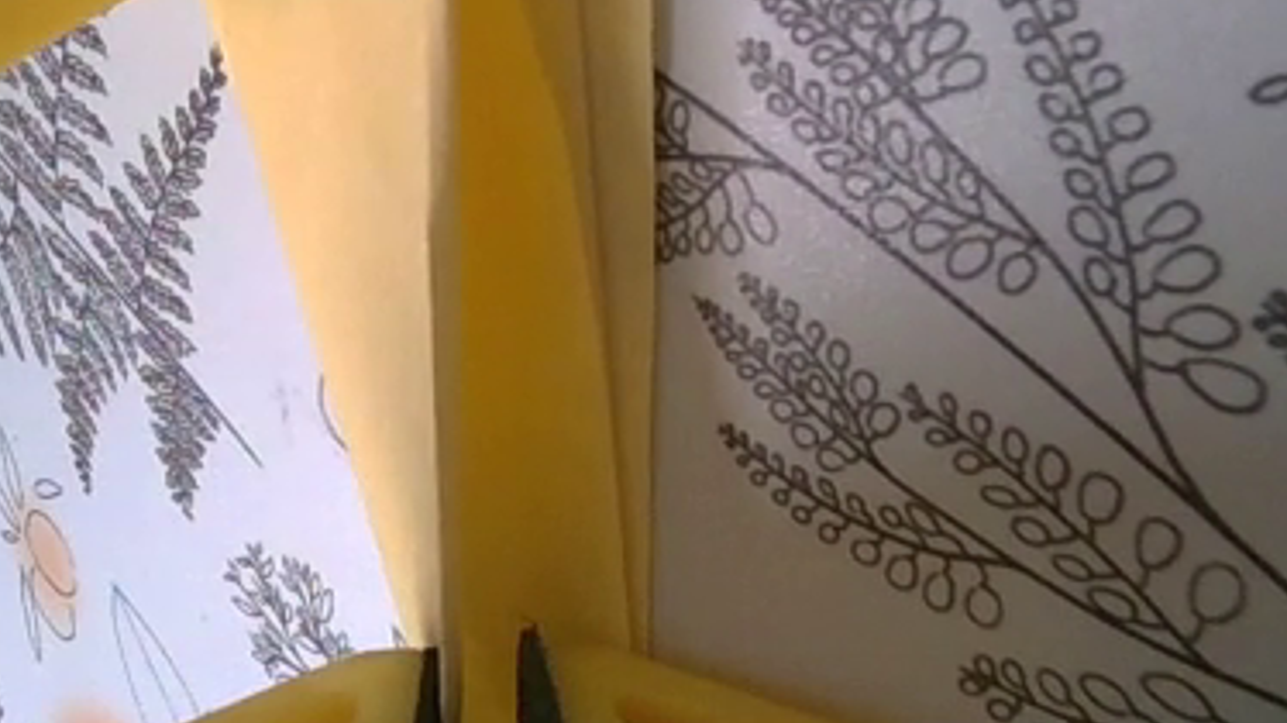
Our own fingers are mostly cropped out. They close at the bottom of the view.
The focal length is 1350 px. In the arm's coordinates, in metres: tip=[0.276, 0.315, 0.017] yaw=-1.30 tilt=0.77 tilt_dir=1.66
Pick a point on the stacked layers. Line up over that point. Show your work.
Stacked layers: at (514, 266)
Going straight down, the gripper lands at: (488, 707)
Error right in the picture ≈ 0.003 m
Error up in the picture ≈ 0.033 m
Picture right, in the arm's axes = (cos(yaw), sin(yaw)) = (cos(-1.30), sin(-1.30)) = (0.267, -0.964)
Picture up, in the arm's axes = (-sin(yaw), cos(yaw)) = (0.964, 0.267)
Move = error right × picture right + error up × picture up = 0.003 × (0.267, -0.964) + 0.033 × (0.964, 0.267) = (0.033, 0.006) m
Target = tip + move = (0.276, 0.315) + (0.033, 0.006) = (0.309, 0.321) m
Length of the move = √(0.033² + 0.006²) = 0.034 m
Already lined up (within 0.02 m)? 0.034 ≥ 0.02, so no
